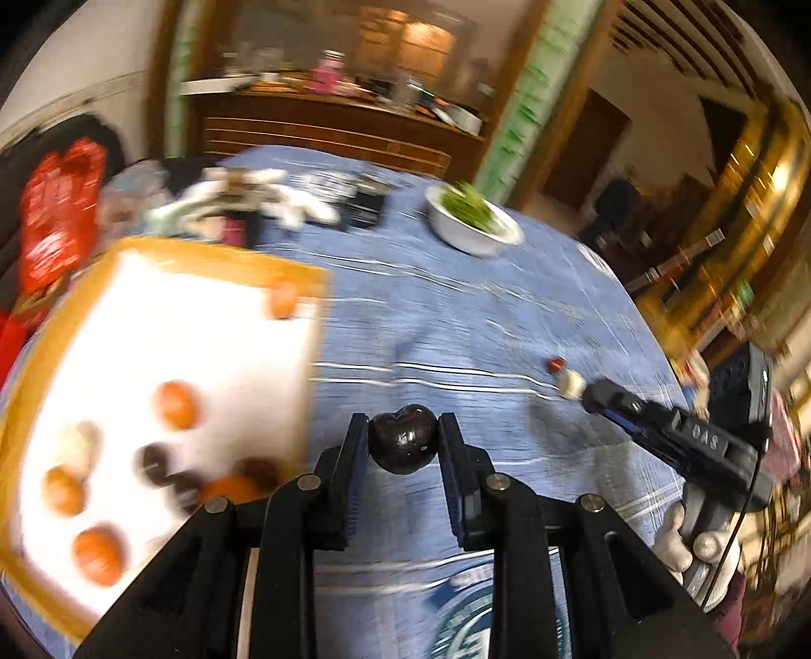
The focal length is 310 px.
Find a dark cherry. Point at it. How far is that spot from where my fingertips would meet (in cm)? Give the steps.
Where the fingertips would meet: pixel (403, 422), depth ≈ 13.1 cm
Dark cherry: pixel (404, 445), depth ≈ 11.1 cm
Forward = object depth - fingertip depth = 11.1 - 13.1 = -2.0 cm
Right of the fingertips ≈ 0.0 cm
Down from the fingertips ≈ 0.4 cm
Straight-line distance = √(forward² + right² + down²) = √((-2.0)² + 0.0² + 0.4²) = 2.0 cm
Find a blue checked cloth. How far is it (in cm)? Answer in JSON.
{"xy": [456, 324], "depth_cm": 29.5}
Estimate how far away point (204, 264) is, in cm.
23.7
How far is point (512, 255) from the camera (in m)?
0.480
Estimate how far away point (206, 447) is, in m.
0.166
